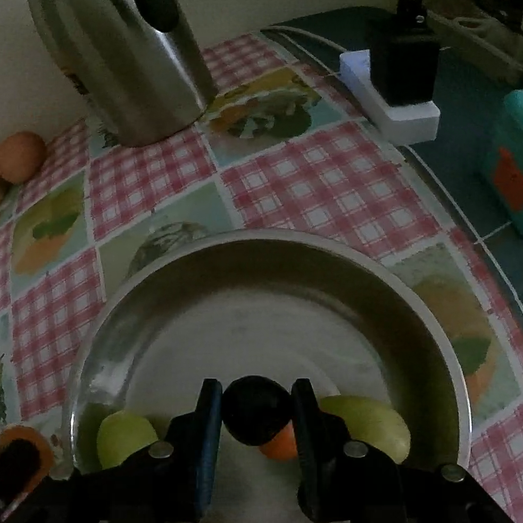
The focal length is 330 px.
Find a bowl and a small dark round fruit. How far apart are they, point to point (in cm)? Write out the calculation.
Bowl: pixel (281, 254), depth ≈ 18.7 cm
Small dark round fruit: pixel (255, 412), depth ≈ 11.3 cm
Offset across the image ≈ 7.0 cm
Depth offset = 18.7 − 11.3 = 7.4 cm
Distance = √(offset across the image² + depth offset²) = √(7.0² + 7.4²) = 10.2 cm
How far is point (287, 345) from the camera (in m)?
0.194
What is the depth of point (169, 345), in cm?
21.0
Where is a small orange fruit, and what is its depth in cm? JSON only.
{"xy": [281, 444], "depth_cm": 14.7}
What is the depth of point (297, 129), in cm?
24.7
